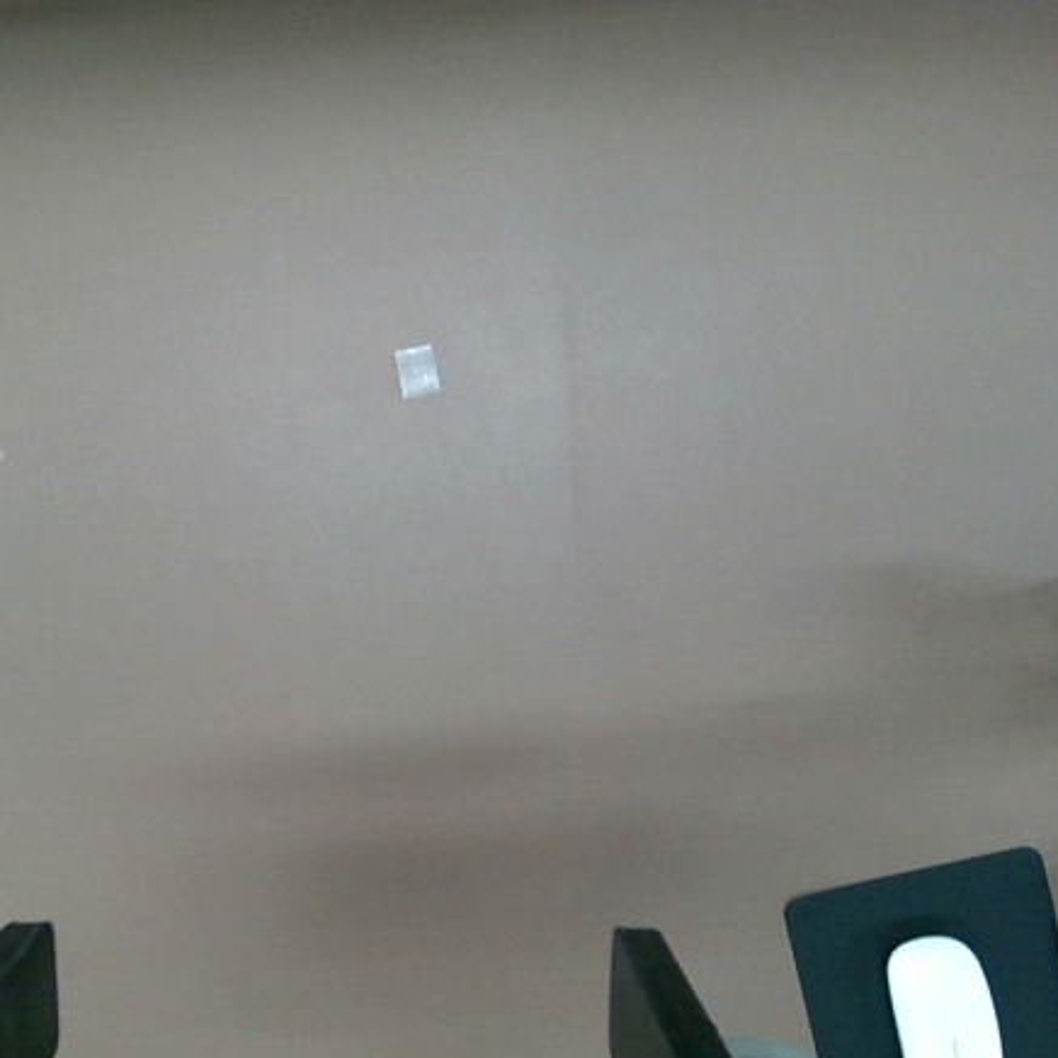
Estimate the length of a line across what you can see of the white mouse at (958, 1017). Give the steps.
Physical size ≈ 5.9 cm
Edges: (896, 1030), (993, 1010)
Apparent size = √((993 − 896)² + (1030 − 1010)²) = 99 px
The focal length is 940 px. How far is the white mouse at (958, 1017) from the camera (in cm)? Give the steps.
Depth = focal length × physical size / apparent size = 940 × 5.9 / 99 = 56.0 cm
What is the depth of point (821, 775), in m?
0.591
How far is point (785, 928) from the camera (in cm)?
59.9
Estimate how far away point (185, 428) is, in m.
0.606
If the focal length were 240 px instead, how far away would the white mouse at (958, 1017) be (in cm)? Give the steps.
Depth = focal length × physical size / apparent size = 240 × 5.9 / 99 = 14.3 cm
